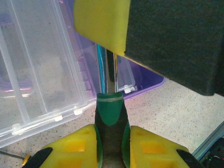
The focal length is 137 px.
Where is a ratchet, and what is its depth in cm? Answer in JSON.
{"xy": [109, 108], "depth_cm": 7.4}
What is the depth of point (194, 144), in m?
0.382
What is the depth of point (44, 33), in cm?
25.7
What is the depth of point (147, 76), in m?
0.306
